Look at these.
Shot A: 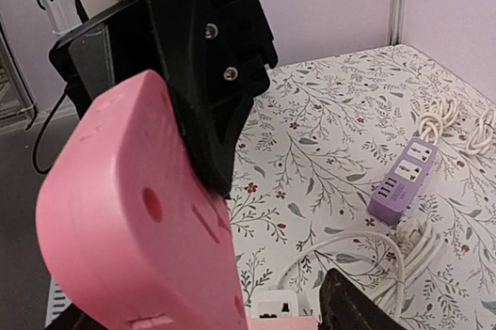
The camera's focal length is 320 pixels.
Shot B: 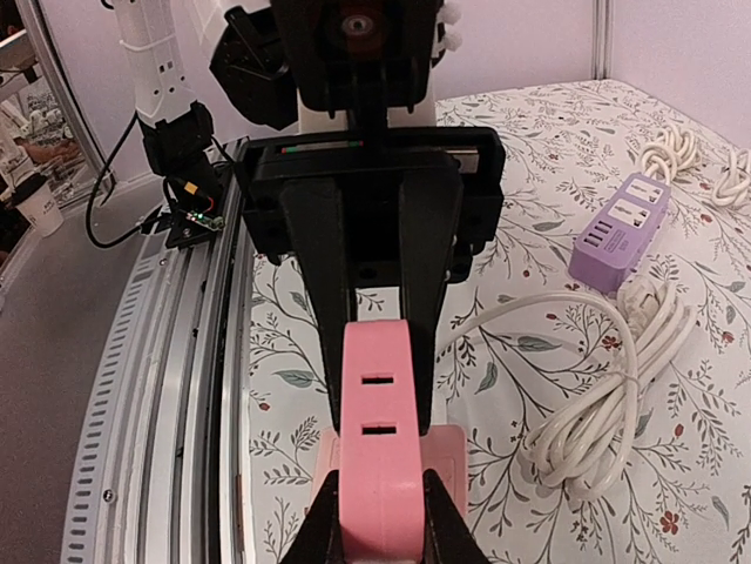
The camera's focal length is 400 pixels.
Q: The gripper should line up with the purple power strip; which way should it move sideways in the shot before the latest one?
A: right
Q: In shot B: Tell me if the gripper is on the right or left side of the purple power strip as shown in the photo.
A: left
